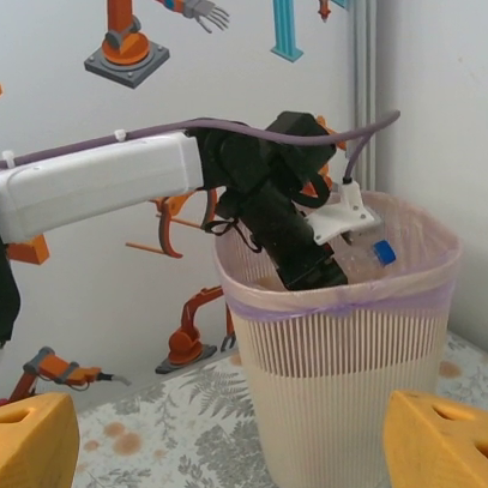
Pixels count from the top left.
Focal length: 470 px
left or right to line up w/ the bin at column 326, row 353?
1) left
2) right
2
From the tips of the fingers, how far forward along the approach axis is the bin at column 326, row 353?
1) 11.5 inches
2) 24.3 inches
1
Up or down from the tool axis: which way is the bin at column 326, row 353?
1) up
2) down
2
